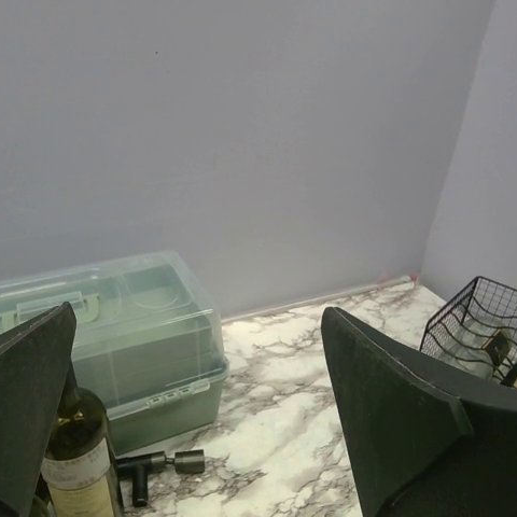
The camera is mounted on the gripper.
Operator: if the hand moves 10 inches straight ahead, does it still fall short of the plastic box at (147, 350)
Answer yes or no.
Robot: no
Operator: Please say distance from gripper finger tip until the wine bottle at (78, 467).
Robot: 12.9 inches
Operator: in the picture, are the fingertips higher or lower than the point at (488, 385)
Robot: higher
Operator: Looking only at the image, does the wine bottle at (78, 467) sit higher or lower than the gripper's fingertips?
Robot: lower
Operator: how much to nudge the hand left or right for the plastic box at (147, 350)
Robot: left 3.1 inches
